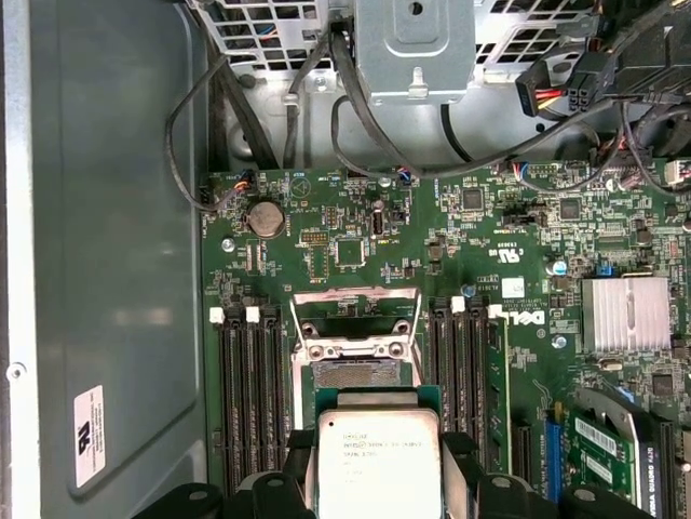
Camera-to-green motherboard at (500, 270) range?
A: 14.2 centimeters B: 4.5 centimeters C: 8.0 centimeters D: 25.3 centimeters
D

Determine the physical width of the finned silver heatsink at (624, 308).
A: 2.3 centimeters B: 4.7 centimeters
B

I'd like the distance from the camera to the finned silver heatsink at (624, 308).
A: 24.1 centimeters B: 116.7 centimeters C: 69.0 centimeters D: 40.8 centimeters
A

